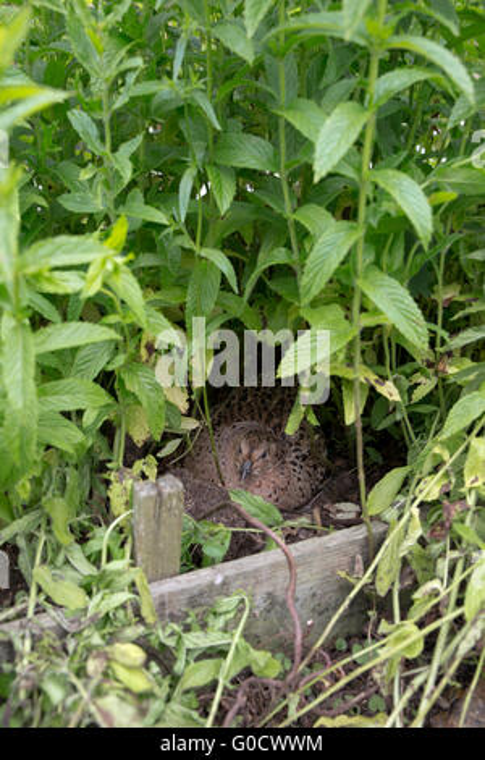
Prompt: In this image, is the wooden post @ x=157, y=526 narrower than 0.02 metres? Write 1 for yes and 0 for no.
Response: 0

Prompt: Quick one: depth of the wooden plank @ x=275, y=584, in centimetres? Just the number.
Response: 147.1

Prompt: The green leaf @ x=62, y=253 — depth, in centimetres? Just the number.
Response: 117.2

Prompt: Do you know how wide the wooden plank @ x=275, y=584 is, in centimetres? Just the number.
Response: 12.4

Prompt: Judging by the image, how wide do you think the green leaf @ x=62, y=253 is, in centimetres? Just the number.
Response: 3.0

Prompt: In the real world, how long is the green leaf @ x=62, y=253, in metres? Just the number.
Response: 0.087

